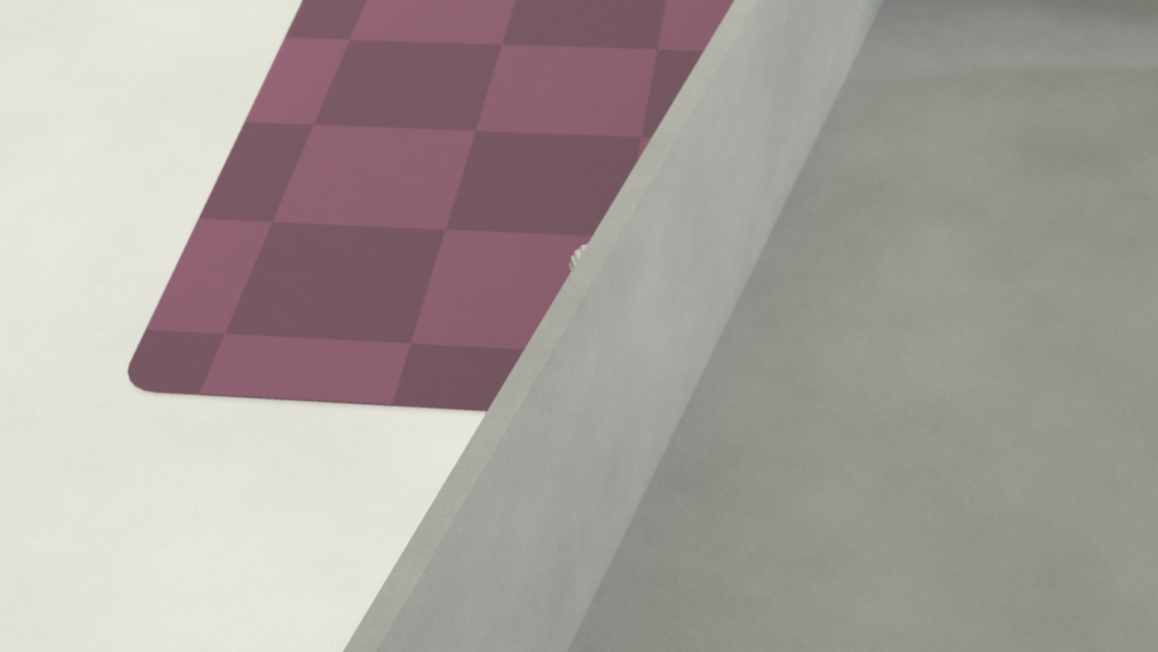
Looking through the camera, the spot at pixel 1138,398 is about 404 mm away.
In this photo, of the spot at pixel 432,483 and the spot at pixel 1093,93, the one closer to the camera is the spot at pixel 432,483.
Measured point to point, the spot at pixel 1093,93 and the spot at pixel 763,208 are 112 mm apart.
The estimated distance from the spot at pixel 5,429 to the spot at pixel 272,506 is 67 mm.
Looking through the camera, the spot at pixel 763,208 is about 442 mm away.
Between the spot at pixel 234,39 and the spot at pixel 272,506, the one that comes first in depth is the spot at pixel 272,506.
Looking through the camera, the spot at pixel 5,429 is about 415 mm away.
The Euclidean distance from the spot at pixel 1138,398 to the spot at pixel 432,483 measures 151 mm.
